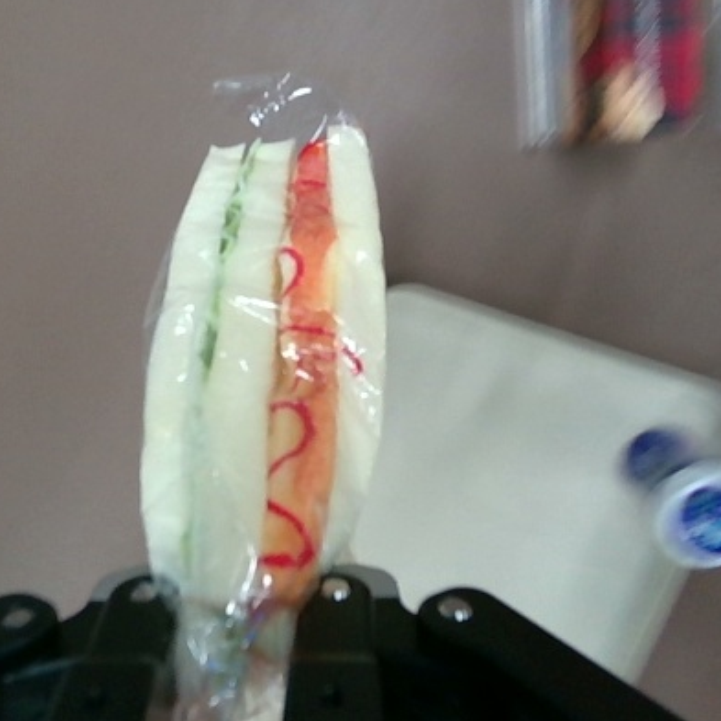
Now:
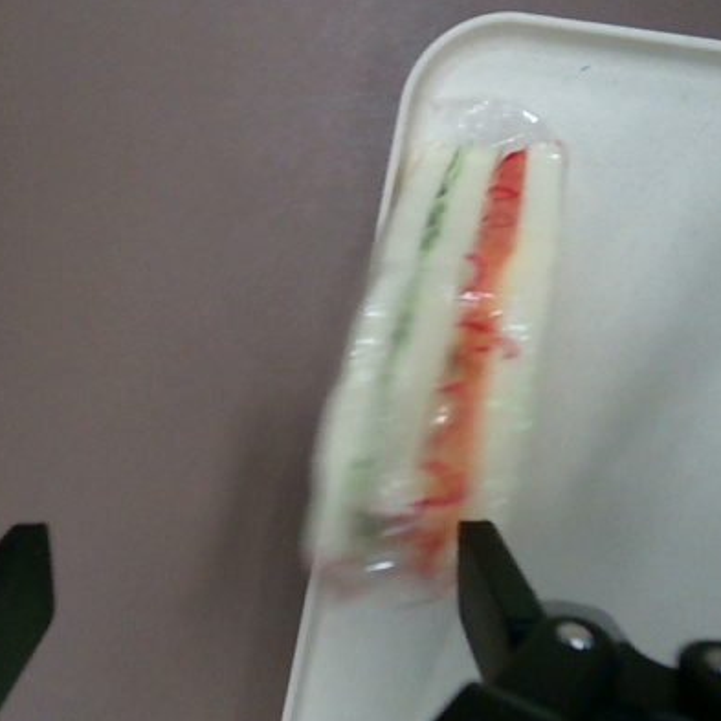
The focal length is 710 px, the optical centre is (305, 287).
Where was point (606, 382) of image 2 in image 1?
[444, 462]
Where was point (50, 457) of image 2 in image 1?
hidden
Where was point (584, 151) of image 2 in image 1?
[448, 350]
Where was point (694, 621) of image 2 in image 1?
[472, 579]
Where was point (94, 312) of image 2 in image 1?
hidden
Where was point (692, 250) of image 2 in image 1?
[493, 405]
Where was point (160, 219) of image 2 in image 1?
hidden
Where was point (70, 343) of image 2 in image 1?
hidden
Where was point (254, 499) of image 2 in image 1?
hidden
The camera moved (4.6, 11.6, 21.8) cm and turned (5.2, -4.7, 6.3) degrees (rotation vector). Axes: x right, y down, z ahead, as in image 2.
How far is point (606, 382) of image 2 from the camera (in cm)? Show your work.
Same point in image 1: (444, 462)
Lens distortion: small
With the camera's turn undone = (444, 462) rotated by (-5.2, 4.7, -6.3) degrees = (533, 516)
Parallax in y = 516 - 382 = 134 px
Pixels from centre = 516 - 287 = 229 px
Depth = (focal length × move down - pixels from centre × move ahead) / parallax = (710 × 11.6 - 229 × 21.8) / 134 = (8236 - 4992.2) / 134 = 3243.8 / 134 = 24.2 cm
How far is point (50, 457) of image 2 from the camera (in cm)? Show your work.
Same point in image 1: hidden, so can't triangulate
Estimated depth ≈ 28.7 cm
